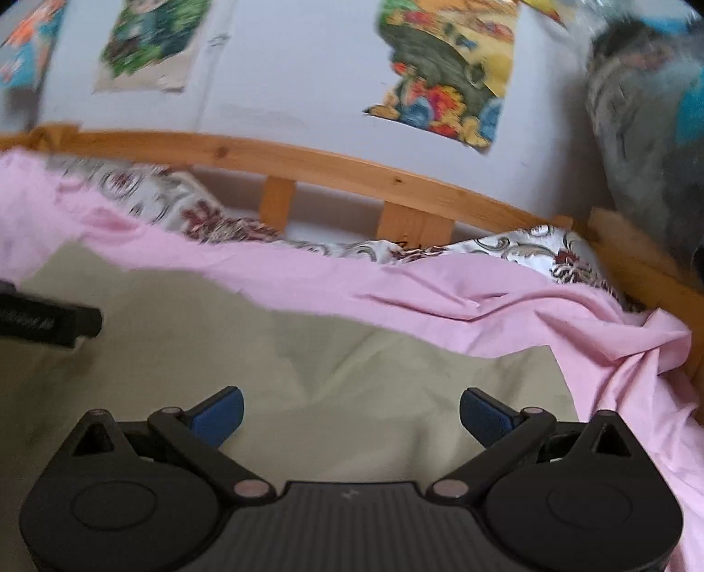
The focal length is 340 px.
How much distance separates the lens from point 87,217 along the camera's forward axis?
0.342 meters

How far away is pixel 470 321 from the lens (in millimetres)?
335

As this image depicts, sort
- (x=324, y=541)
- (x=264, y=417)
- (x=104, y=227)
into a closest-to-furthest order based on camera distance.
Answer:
1. (x=324, y=541)
2. (x=264, y=417)
3. (x=104, y=227)

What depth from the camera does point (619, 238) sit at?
17.50 inches

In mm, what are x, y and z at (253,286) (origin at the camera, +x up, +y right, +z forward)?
(0, -101, 339)

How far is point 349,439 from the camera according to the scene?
203mm

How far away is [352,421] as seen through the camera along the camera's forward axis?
21.9cm

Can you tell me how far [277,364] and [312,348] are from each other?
0.037 meters

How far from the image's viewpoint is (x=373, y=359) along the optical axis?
280mm

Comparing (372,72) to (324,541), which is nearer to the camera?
(324,541)

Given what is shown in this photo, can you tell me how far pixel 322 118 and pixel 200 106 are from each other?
0.236m

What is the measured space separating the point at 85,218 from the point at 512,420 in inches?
19.25

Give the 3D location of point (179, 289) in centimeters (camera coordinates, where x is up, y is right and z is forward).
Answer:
(-0.1, -16.2, 29.0)

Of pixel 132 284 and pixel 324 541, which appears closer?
pixel 324 541

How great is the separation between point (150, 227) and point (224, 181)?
0.153m

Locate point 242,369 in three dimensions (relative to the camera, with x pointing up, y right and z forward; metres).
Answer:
(-0.062, -0.083, 0.241)

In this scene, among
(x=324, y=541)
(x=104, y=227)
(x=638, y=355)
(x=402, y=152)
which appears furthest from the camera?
(x=402, y=152)

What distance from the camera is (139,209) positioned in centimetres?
42.6

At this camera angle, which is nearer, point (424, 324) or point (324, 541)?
point (324, 541)

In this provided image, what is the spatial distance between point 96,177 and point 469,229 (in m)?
0.606

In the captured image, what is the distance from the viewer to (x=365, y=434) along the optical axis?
0.208 meters

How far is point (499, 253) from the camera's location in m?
0.438

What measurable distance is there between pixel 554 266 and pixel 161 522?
454 millimetres
